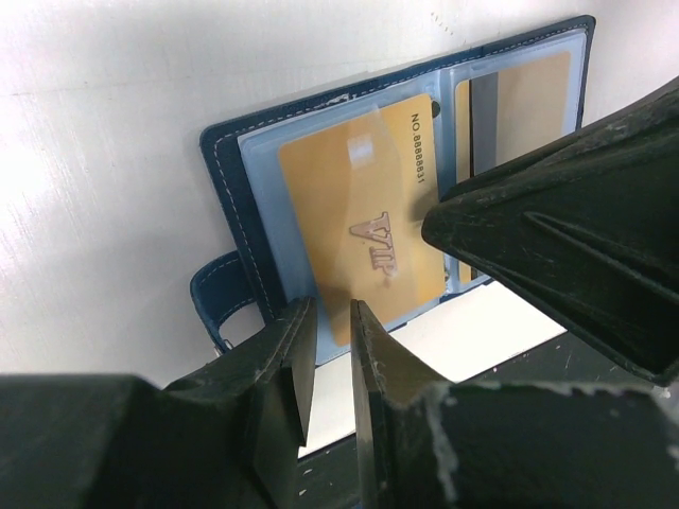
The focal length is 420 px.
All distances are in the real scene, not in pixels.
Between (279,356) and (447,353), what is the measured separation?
0.146m

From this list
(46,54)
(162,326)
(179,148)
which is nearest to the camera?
(46,54)

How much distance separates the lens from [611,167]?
105mm

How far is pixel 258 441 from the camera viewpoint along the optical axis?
64 millimetres

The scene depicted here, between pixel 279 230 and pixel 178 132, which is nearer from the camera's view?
pixel 178 132

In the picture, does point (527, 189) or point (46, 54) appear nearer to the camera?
point (46, 54)

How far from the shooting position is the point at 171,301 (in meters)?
0.132

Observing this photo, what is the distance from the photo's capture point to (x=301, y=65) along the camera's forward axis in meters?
0.119

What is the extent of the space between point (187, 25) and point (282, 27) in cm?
2.5

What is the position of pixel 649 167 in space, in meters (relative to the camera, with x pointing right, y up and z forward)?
(0.075, 0.023, 0.101)

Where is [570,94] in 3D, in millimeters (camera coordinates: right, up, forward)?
(91, 66, 166)

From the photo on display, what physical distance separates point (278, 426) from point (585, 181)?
0.327ft

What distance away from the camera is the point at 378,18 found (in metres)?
0.124

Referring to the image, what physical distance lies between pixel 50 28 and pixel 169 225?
5.3cm

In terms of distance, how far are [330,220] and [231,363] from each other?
6.7cm

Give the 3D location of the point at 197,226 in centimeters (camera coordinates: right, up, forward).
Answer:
(-4.4, 1.0, 12.6)

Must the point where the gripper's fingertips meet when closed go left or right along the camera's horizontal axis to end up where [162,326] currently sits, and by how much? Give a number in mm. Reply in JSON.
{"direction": "left", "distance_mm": 54}

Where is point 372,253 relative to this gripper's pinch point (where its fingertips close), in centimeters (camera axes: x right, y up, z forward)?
(1.5, 1.8, 0.5)

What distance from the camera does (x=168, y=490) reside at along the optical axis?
0.135 feet

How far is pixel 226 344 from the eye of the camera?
14.3 cm

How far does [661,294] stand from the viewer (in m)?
0.109

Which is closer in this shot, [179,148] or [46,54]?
[46,54]

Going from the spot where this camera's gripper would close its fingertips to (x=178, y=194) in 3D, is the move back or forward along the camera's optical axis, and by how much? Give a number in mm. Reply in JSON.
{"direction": "back", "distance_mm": 30}

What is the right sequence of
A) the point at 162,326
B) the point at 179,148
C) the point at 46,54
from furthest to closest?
the point at 162,326 > the point at 179,148 > the point at 46,54

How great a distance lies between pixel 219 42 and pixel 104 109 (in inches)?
1.32

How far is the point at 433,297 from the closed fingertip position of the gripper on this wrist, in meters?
0.053

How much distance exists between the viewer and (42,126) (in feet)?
0.321
